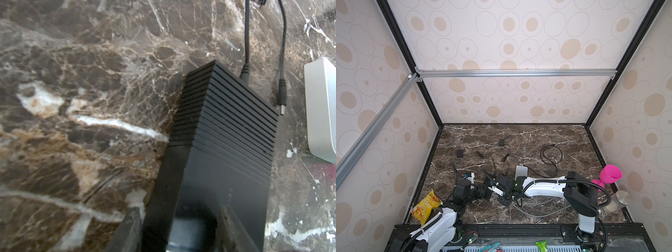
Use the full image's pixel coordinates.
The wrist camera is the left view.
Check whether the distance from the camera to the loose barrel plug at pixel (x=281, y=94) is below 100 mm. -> no
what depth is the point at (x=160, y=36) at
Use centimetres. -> 12.6
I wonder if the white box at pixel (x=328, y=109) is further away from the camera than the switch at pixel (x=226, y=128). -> yes
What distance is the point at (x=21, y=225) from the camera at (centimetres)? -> 8.4
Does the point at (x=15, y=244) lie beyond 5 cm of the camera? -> yes
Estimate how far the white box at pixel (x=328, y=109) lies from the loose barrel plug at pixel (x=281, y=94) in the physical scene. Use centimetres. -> 6.2
